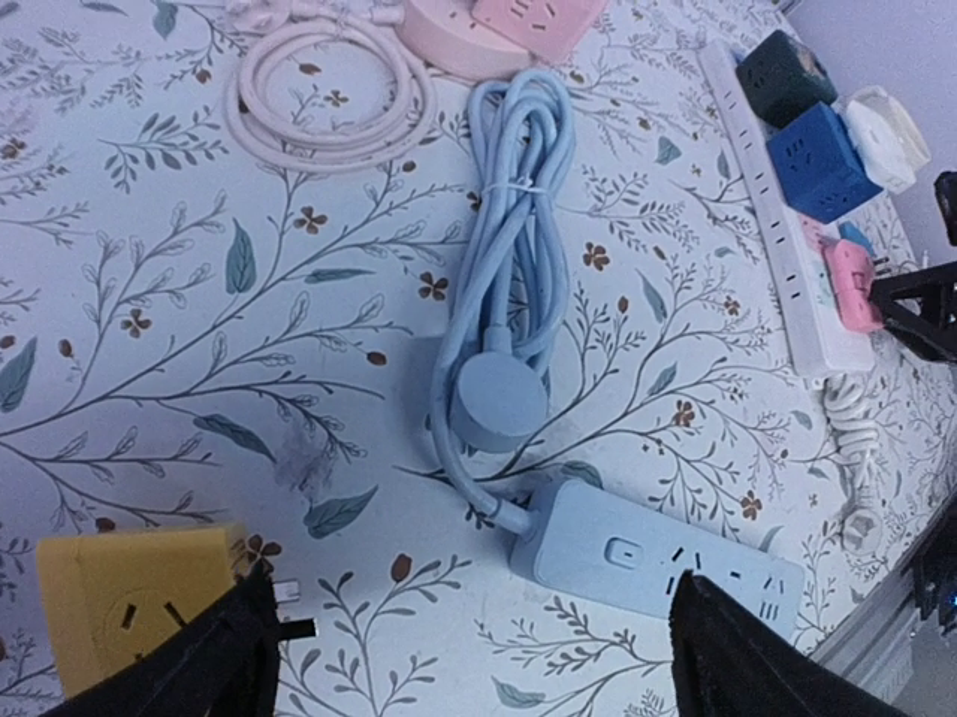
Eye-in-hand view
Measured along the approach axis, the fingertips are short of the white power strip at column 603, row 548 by 2.9 inches.
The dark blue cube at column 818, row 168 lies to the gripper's right.
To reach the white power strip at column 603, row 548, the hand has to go right.
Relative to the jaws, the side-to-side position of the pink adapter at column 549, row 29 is 1.5 inches right.
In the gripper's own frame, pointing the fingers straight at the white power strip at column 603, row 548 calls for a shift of 2.0 inches right and 2.5 inches down.
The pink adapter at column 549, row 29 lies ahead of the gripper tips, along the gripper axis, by 8.8 inches.
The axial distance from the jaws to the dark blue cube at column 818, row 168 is 9.4 inches.
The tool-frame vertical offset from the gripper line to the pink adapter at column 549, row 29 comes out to 5.6 inches up.
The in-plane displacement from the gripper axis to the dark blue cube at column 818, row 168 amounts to 9.1 inches right and 3.2 inches up.
